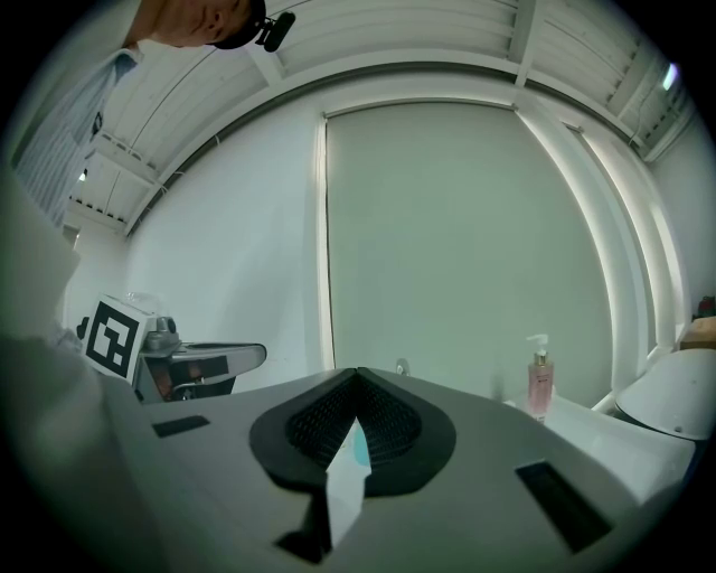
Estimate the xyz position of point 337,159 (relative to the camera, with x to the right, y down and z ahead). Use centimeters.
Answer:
(-11.4, -70.3, 81.0)

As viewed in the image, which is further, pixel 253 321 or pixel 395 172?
pixel 395 172

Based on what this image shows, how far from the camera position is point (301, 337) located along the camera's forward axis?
48.7cm

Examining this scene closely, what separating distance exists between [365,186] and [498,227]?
24.57 inches

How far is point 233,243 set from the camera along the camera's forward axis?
0.643m

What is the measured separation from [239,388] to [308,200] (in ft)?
2.555

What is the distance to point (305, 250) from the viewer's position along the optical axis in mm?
571

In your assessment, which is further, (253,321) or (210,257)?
(210,257)

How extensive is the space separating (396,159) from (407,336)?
83.8 cm

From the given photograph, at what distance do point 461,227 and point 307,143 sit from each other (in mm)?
848

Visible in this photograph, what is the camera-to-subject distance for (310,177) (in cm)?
66.2

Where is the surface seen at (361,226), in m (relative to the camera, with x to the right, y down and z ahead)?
(0.017, -0.251, 0.695)

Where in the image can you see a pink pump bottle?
(540, 382)

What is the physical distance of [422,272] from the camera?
23.94 inches

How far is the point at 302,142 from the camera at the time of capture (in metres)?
0.689

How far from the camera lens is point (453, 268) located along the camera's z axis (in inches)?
23.09

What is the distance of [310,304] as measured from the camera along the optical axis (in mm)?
550
